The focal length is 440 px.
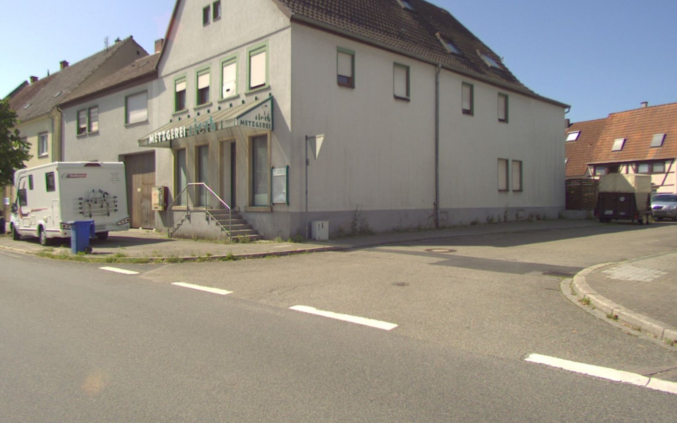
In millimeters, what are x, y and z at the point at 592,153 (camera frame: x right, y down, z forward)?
(25578, -5731, 46503)

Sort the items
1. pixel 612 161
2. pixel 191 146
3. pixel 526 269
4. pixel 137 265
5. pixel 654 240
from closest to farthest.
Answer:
pixel 526 269 → pixel 137 265 → pixel 654 240 → pixel 191 146 → pixel 612 161

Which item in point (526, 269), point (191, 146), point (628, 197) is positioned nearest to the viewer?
point (526, 269)

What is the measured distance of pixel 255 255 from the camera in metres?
10.8

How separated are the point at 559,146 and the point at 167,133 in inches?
875

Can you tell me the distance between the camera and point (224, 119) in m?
13.6

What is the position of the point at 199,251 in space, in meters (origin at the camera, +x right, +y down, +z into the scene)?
(-3.90, 1.08, 12.05)

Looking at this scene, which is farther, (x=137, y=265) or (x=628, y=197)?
(x=628, y=197)

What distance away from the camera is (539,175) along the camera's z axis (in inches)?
986

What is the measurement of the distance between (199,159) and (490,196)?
1366 cm

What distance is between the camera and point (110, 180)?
14.8m

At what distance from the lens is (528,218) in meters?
24.2

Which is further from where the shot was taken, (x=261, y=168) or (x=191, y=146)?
(x=191, y=146)

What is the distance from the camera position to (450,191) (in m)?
19.4

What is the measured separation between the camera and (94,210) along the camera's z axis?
14.4 metres

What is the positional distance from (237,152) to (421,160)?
740 cm

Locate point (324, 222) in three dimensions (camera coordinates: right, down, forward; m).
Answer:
(-0.49, 0.34, 14.53)

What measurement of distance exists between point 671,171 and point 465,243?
36.6m

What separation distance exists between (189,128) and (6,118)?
11.5 metres

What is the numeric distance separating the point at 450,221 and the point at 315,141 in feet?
28.0

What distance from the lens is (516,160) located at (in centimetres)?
2331

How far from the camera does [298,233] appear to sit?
13813 mm

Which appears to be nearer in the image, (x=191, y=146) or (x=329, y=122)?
(x=329, y=122)
